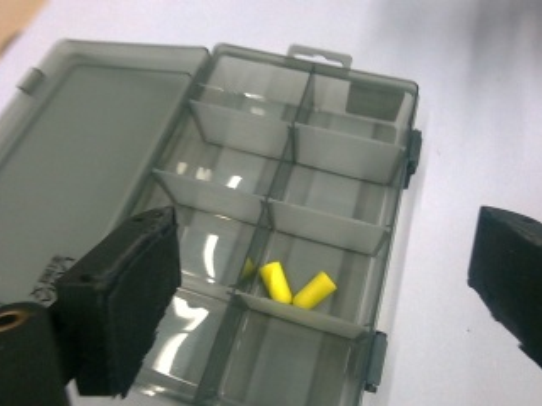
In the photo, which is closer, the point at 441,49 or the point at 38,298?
the point at 38,298

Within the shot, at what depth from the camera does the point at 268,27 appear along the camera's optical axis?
299 mm

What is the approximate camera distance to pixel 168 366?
0.644 feet

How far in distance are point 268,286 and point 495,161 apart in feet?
0.558

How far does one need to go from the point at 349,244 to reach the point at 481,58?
190 millimetres

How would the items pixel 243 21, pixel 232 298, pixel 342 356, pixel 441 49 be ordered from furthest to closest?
pixel 243 21 > pixel 441 49 > pixel 342 356 > pixel 232 298

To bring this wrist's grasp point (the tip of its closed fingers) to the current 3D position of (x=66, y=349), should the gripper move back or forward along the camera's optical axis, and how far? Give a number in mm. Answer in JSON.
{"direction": "back", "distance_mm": 49}

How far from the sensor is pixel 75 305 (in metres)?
0.064

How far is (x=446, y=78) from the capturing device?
26.6 centimetres

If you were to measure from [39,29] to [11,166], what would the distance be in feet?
0.441

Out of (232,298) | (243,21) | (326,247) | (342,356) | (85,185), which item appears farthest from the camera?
(243,21)

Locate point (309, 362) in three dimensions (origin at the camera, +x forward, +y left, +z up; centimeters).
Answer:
(19.2, -2.0, -8.4)

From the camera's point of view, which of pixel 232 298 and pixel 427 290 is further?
pixel 427 290

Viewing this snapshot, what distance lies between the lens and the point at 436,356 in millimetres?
190

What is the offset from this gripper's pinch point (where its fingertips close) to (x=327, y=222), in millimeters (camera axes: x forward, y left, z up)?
(76, -13, -3)

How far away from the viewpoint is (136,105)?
26.7cm

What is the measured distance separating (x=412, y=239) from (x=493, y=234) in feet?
0.452

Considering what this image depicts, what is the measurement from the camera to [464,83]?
26.2cm

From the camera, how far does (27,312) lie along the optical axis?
2.48 inches

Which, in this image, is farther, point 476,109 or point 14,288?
point 476,109

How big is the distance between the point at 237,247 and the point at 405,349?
10.9 centimetres

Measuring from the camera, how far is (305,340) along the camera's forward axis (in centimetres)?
19.6

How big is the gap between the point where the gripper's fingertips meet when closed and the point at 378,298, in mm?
71

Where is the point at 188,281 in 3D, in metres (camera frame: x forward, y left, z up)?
(0.215, 0.047, -0.045)

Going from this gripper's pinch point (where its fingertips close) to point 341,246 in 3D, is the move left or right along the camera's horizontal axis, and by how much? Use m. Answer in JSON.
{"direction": "right", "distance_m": 0.025}

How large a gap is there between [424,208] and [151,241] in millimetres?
188

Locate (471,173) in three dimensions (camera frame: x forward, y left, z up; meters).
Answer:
(0.232, -0.131, 0.019)
